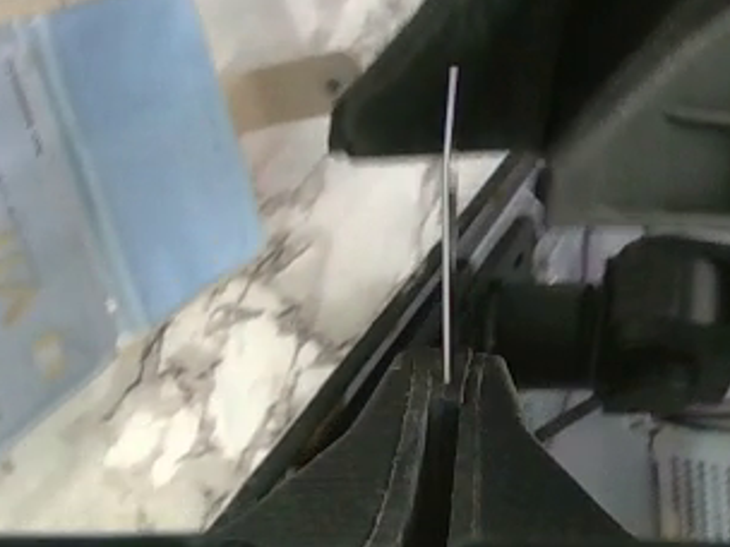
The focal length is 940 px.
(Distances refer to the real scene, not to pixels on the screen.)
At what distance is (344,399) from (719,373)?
0.605ft

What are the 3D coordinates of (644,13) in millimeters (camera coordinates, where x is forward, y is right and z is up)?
(230, 71, 66)

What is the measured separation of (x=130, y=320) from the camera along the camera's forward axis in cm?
28.7

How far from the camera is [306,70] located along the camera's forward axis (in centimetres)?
33.3

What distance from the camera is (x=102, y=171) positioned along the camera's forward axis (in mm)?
280

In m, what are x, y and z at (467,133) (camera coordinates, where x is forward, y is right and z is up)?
(0.231, 0.025, 0.035)

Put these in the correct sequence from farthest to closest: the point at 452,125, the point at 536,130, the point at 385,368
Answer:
the point at 385,368 → the point at 536,130 → the point at 452,125

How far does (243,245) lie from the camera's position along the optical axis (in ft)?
1.10

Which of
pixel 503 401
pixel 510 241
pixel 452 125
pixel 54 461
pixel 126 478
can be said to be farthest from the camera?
pixel 510 241

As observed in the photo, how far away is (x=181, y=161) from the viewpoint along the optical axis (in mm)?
307

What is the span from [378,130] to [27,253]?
99mm

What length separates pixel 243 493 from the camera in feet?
1.14

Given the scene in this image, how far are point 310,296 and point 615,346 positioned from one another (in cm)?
16.9

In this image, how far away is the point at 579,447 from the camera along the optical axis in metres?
0.69

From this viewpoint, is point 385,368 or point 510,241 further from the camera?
point 510,241

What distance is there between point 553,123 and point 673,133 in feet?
0.25

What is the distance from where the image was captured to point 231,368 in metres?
0.34

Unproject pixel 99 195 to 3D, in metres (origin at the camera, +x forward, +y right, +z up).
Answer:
(0.278, -0.074, 0.022)

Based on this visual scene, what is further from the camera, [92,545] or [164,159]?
[164,159]

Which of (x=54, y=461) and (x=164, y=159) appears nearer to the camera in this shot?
(x=54, y=461)

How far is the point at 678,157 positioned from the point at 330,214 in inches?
9.30

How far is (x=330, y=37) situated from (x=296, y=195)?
74mm

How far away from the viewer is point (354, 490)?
91mm
